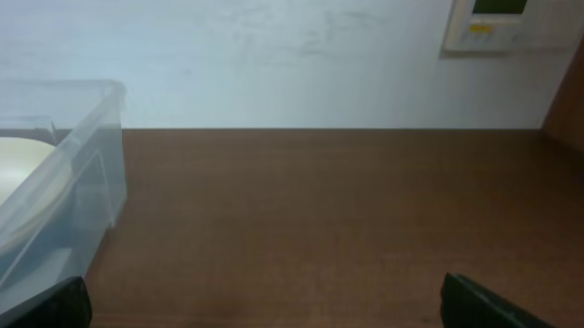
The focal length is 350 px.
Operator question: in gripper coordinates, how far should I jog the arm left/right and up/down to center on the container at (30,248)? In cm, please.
15.0 centimeters to the left, then 7.3 centimeters down.
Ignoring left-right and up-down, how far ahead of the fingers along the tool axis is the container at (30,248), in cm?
11.4 centimeters.
